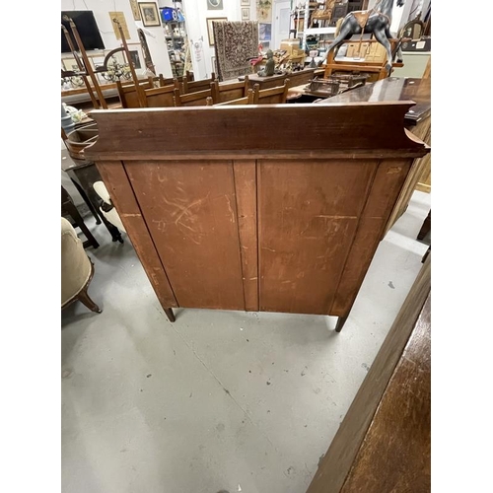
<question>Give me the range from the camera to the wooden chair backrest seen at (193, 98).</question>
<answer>3030 millimeters, roughly.</answer>
